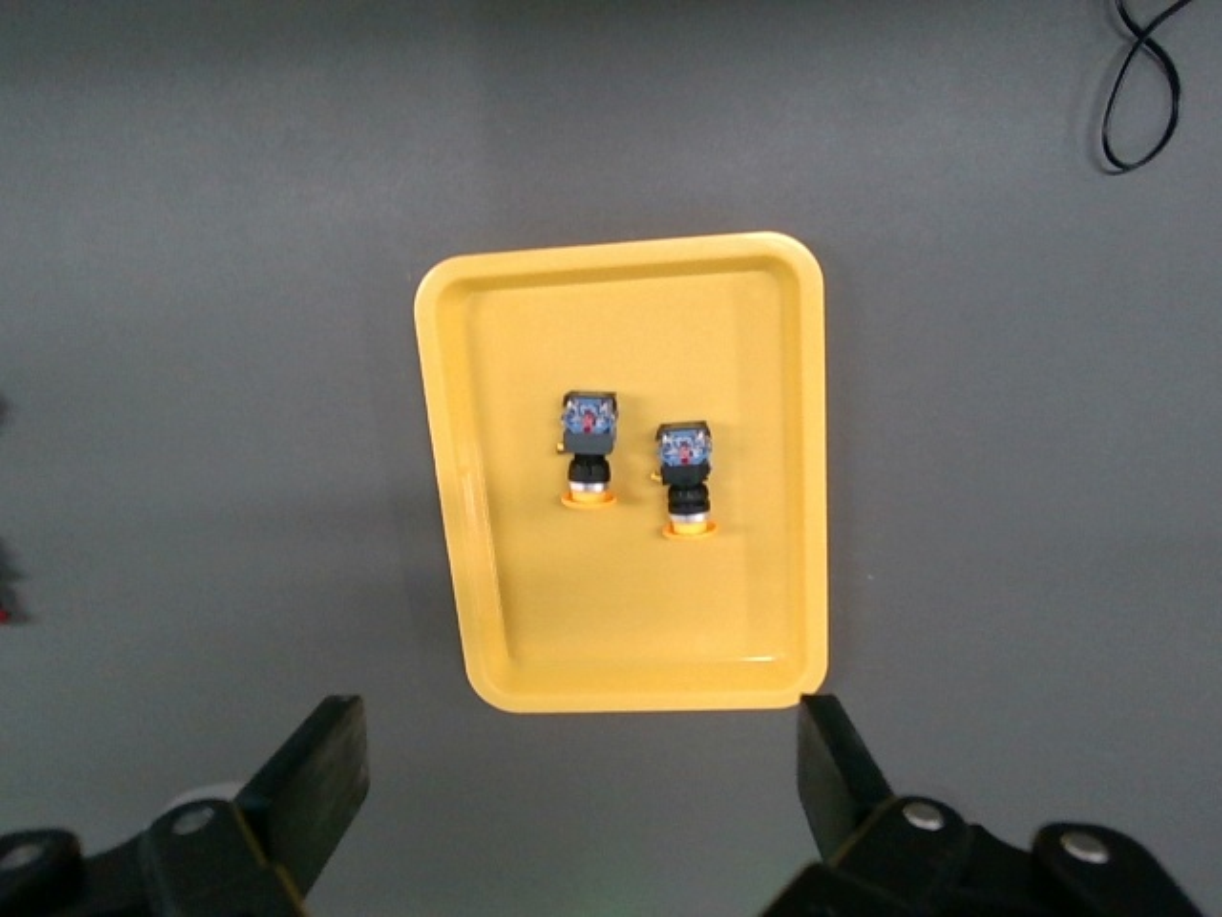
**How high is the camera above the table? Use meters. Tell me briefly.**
The lens's height over the table is 0.511 m.

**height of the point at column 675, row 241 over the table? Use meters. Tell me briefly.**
Relative to the table, the height of the point at column 675, row 241 is 0.017 m.

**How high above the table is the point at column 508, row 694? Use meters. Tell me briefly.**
The point at column 508, row 694 is 0.027 m above the table.

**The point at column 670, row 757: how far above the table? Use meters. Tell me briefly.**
Measured up from the table, the point at column 670, row 757 is at 0.000 m.

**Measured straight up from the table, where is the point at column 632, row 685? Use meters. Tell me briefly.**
Relative to the table, the height of the point at column 632, row 685 is 0.016 m.

